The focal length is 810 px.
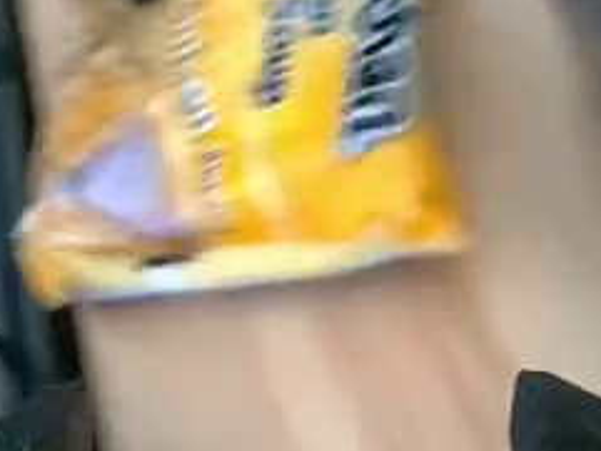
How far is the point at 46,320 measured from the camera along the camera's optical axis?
21.1 centimetres

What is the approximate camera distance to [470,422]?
153mm

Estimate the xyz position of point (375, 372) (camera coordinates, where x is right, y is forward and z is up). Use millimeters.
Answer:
(15, 166, -30)

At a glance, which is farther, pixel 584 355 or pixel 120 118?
pixel 120 118

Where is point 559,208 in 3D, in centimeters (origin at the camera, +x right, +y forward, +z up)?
(5.0, 16.5, 0.3)

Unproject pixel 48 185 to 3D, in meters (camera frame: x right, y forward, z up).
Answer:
(-0.058, 0.183, 0.009)

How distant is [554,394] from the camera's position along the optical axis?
10.0 centimetres

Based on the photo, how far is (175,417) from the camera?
0.595 ft

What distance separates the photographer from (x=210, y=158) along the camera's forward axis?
174 millimetres

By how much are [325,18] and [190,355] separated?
0.081 metres

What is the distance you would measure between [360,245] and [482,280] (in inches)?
1.01

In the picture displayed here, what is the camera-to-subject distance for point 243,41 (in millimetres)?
185

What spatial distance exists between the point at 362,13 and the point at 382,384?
0.256 ft

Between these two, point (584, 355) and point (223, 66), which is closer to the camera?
point (584, 355)

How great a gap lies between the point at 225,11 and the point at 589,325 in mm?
105

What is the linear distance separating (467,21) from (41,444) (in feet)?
0.495

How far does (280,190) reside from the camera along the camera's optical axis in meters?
0.168

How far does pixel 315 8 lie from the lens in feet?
0.600

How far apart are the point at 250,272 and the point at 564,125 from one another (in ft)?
0.232

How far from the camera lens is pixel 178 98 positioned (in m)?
0.183
